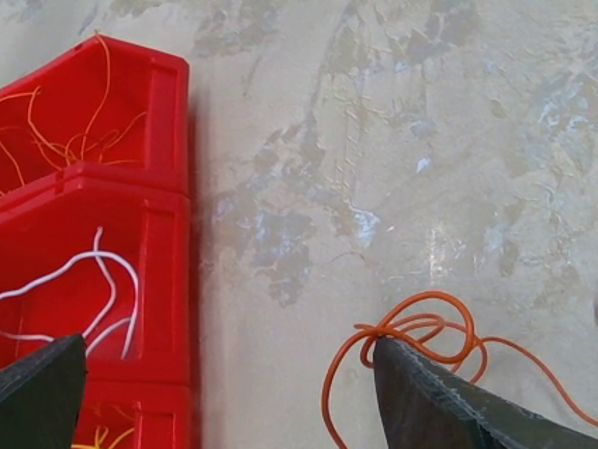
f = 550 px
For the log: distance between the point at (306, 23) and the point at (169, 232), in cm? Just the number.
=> 19.2
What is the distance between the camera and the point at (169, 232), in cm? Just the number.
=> 32.5
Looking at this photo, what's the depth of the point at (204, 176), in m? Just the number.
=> 0.385
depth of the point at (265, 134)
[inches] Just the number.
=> 14.9
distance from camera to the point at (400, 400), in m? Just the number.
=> 0.124
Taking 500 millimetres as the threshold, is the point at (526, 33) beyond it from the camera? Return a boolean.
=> False
